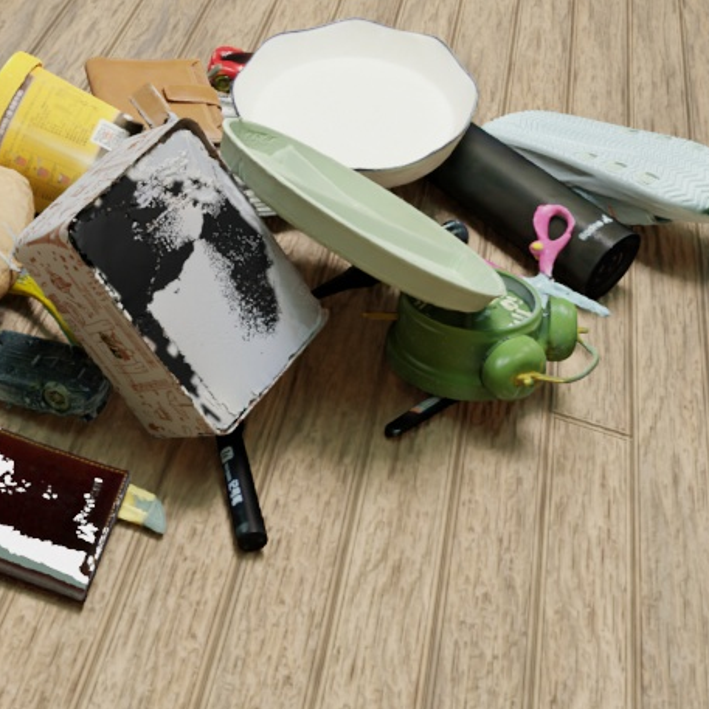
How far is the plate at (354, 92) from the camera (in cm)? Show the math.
Opposite edges: (262, 43), (461, 136)
Physical size ≈ 18.7 cm
Size in pixels = √((461 - 262)² + (136 - 43)²) = 220 px
Focal length ≈ 1420 px
Depth = focal length × physical size / size in pixels = 1420 × 18.7 / 220 = 120.7 cm
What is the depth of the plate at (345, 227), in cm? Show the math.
Opposite edges: (223, 134), (491, 304)
Physical size ≈ 22.3 cm
Size in pixels = √((491 - 223)² + (304 - 134)²) = 317 px
Depth = focal length × physical size / size in pixels = 1420 × 22.3 / 317 = 99.9 cm
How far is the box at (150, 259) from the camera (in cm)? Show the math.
Opposite edges: (89, 168), (264, 399)
Physical size ≈ 19.9 cm
Size in pixels = √((264 - 89)² + (399 - 168)²) = 290 px
Depth = focal length × physical size / size in pixels = 1420 × 19.9 / 290 = 97.4 cm
